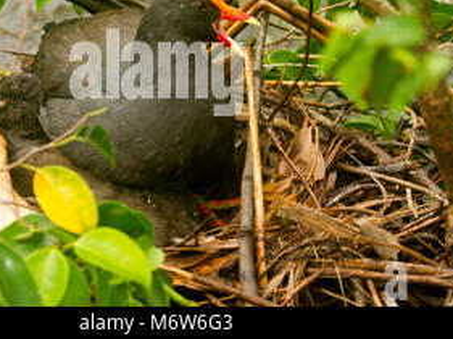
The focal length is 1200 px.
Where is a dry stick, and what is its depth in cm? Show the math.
Pixel: (255, 165)
Opposite edges: (249, 47), (261, 284)
Size in the image = √((261 − 249)² + (284 − 47)²) = 237 px
Physical size ≈ 22.6 cm
Distance from the camera = focal length × physical size / size in the image = 1200 × 22.6 / 237 = 114.4 cm
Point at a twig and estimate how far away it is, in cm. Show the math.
Pixel: (218, 286)
Opposite edges: (160, 265), (274, 305)
Size in the image = √((274 − 160)² + (305 − 265)²) = 121 px
Physical size ≈ 10.3 cm
Distance from the camera = focal length × physical size / size in the image = 1200 × 10.3 / 121 = 102.1 cm
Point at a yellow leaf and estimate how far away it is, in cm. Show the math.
Pixel: (65, 199)
Opposite edges: (37, 168), (92, 228)
Size in the image = √((92 − 37)² + (228 − 168)²) = 81 px
Physical size ≈ 6.0 cm
Distance from the camera = focal length × physical size / size in the image = 1200 × 6.0 / 81 = 88.9 cm
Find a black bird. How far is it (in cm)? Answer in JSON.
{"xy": [129, 121], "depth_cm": 122.1}
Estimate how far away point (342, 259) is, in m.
1.105
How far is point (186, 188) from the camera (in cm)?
126.6
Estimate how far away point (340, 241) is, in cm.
112.0
